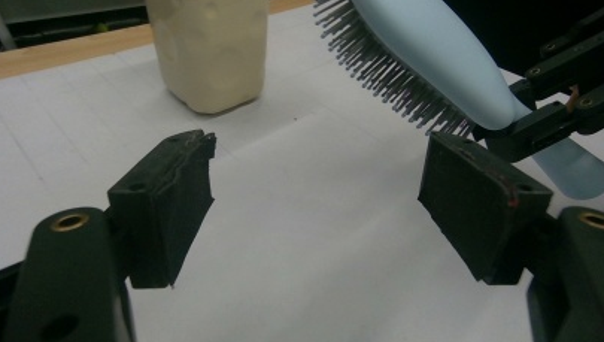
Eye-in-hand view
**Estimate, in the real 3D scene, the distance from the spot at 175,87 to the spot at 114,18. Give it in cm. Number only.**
189.8

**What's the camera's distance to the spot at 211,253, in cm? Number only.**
20.7

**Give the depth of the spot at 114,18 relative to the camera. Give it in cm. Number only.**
177.2

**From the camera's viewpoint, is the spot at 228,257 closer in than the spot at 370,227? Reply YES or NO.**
YES.

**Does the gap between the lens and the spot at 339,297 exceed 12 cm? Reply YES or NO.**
YES.

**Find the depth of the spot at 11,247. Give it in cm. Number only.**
19.3

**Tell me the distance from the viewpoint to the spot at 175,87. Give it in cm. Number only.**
29.7

